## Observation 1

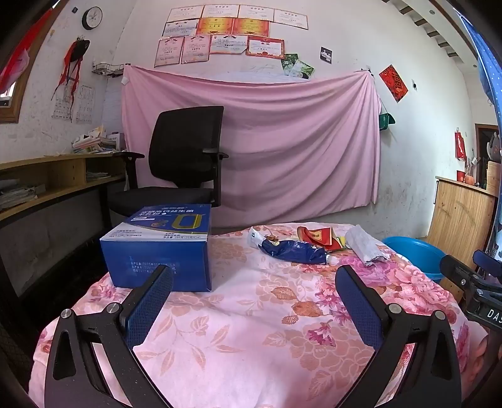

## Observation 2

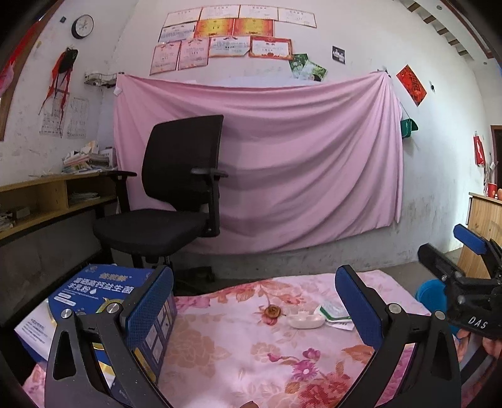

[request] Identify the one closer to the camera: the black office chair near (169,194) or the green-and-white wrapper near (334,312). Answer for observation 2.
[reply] The green-and-white wrapper is nearer.
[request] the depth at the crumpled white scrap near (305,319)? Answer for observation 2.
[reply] 24.1 cm, roughly.
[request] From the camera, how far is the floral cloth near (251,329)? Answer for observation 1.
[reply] 16.5 cm or so.
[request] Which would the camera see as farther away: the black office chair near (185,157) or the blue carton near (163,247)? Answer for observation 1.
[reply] The black office chair.
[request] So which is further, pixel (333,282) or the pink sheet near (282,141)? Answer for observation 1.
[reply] The pink sheet near (282,141) is farther.
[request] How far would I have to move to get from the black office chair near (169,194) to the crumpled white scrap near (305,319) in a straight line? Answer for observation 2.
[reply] Close to 86.1 cm.
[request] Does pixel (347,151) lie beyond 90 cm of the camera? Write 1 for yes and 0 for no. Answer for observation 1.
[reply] 1
